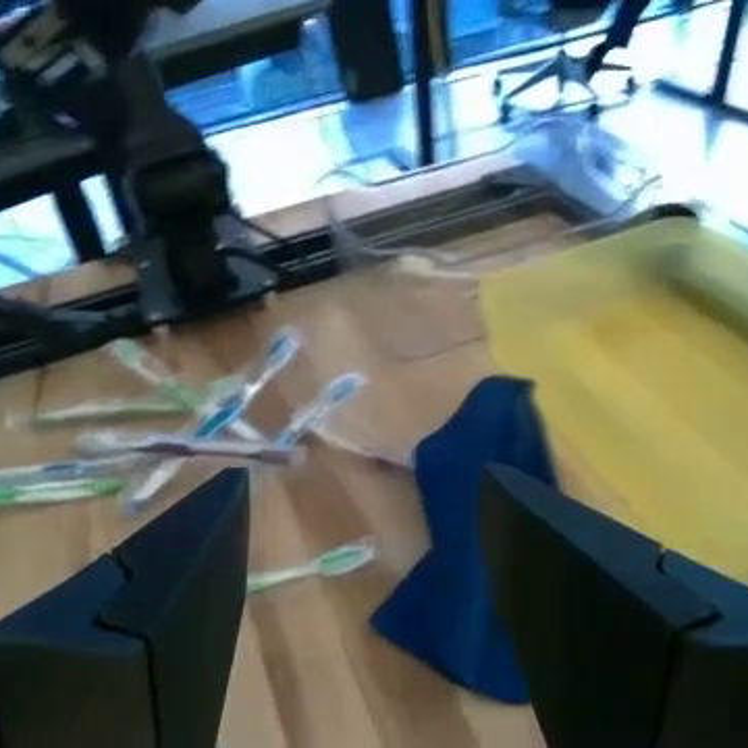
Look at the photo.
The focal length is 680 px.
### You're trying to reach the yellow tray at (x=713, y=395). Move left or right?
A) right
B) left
A)

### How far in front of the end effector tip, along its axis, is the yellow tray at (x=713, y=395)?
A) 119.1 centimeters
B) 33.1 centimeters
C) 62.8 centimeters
B)

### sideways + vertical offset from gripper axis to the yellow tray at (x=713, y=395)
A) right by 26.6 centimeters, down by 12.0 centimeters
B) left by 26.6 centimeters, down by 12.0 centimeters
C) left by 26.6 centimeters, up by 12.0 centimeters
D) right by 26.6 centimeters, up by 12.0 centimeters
A)

